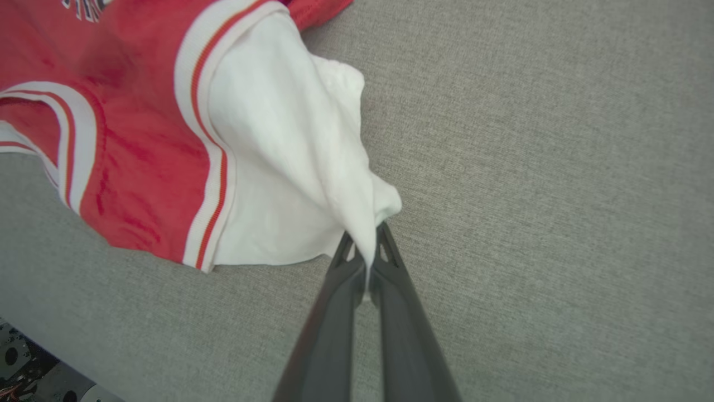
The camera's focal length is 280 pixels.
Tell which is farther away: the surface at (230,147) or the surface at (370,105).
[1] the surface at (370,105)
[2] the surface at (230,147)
[1]

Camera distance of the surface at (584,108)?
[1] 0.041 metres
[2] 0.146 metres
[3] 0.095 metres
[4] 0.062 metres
[2]

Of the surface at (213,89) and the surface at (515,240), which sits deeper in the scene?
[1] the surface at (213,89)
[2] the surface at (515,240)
[2]

